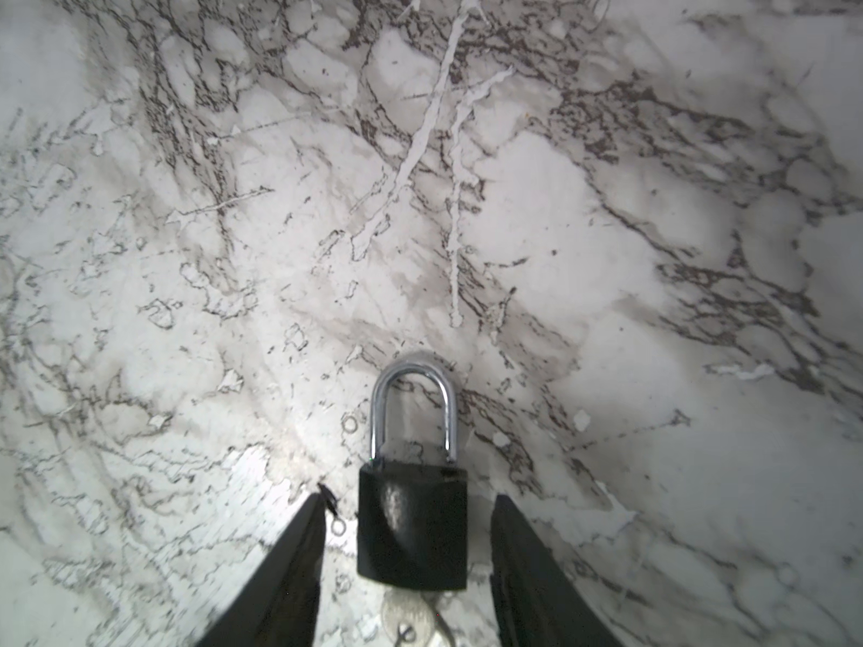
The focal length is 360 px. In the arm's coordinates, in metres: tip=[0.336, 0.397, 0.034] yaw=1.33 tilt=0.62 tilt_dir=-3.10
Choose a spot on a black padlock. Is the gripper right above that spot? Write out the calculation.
Black padlock: at (411, 533)
Where the gripper would land: (410, 512)
Offset right in the image ~ 0.000 m
Offset up in the image ~ -0.005 m
Image right, in the arm's axes = (cos(yaw), sin(yaw)) = (cos(1.33), sin(1.33)) = (0.238, 0.971)
Image up, in the arm's axes = (-sin(yaw), cos(yaw)) = (-0.971, 0.238)
Move = offset right * image right + offset up * image up = 0.000 * (0.238, 0.971) + (-0.005) * (-0.971, 0.238) = (0.005, -0.001) m
Goal = tip + move = (0.336, 0.397) + (0.005, -0.001) = (0.341, 0.396) m
Length of the move = sqrt(0.005**2 + (-0.001)**2) = 0.005 m
Lined up (within 0.02 m)? 0.005 < 0.02, so yes
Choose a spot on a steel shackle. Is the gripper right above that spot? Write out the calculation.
Steel shackle: at (425, 367)
Where the gripper would land: (410, 512)
Offset right in the image ~ 0.003 m
Offset up in the image ~ 0.036 m
Image right, in the arm's axes = (cos(yaw), sin(yaw)) = (cos(1.33), sin(1.33)) = (0.238, 0.971)
Image up, in the arm's axes = (-sin(yaw), cos(yaw)) = (-0.971, 0.238)
Move = offset right * image right + offset up * image up = 0.003 * (0.238, 0.971) + 0.036 * (-0.971, 0.238) = (-0.034, 0.011) m
Goal = tip + move = (0.336, 0.397) + (-0.034, 0.011) = (0.302, 0.408) m
Length of the move = sqrt((-0.034)**2 + 0.011**2) = 0.036 m
Lined up (within 0.02 m)? 0.036 >= 0.02, so no
